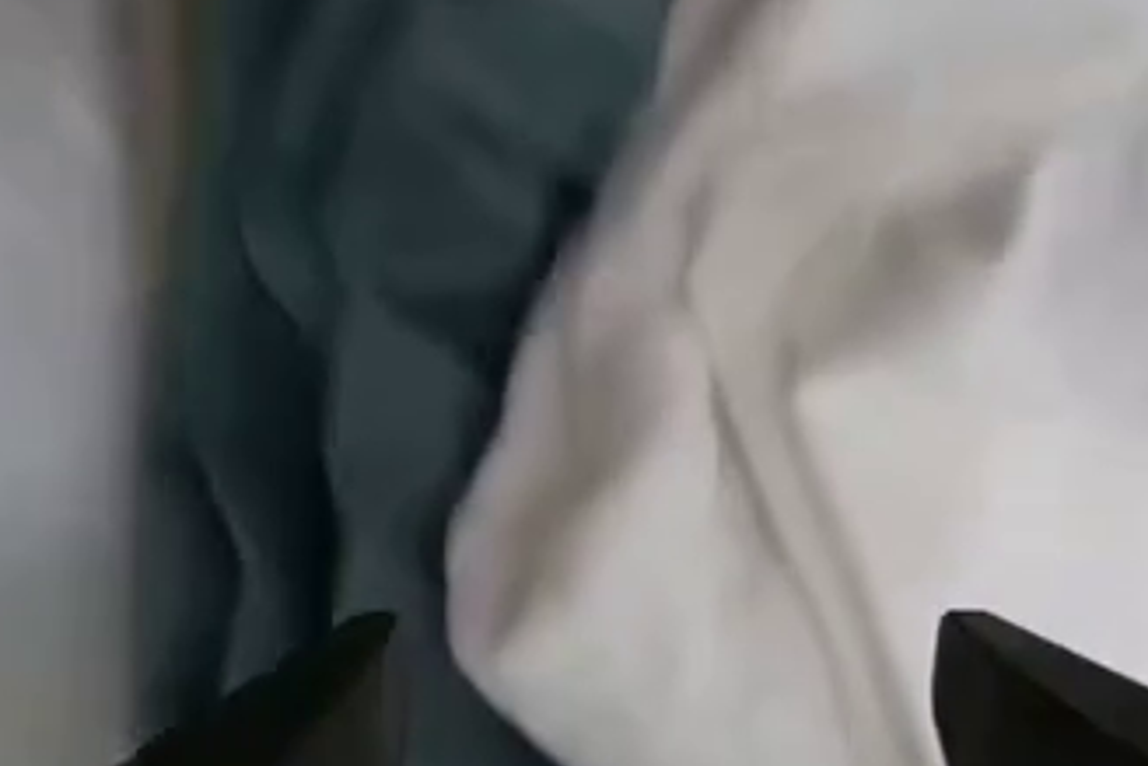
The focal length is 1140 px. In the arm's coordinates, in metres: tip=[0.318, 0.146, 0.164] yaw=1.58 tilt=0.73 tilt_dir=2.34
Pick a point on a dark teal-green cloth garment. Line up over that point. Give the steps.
Dark teal-green cloth garment: pixel (288, 508)
Spot straight below the gripper: (205, 645)
Gap right in the picture ≈ 0.008 m
Gap up in the picture ≈ 0.028 m
Picture right, in the arm's axes = (cos(yaw), sin(yaw)) = (cos(1.58), sin(1.58)) = (-0.009, 1.000)
Picture up, in the arm's axes = (-sin(yaw), cos(yaw)) = (-1.000, -0.009)
Move = gap right × picture right + gap up × picture up = 0.008 × (-0.009, 1.000) + 0.028 × (-1.000, -0.009) = (-0.028, 0.008) m
Target = tip + move = (0.318, 0.146) + (-0.028, 0.008) = (0.290, 0.154) m
Length of the move = √((-0.028)² + 0.008²) = 0.029 m
Lined up already (within 0.02 m)? 0.029 ≥ 0.02, so no
